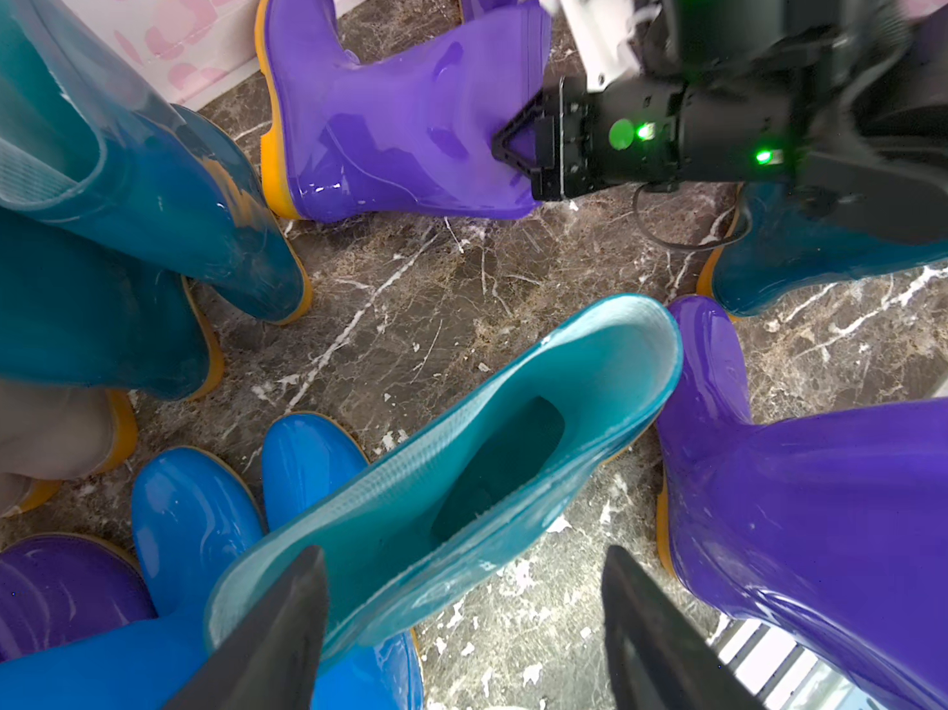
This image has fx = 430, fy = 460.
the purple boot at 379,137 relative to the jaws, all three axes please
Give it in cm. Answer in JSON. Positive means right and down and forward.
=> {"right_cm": -7, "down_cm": -5, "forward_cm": 33}
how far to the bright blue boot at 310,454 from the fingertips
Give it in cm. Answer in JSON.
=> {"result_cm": 29}
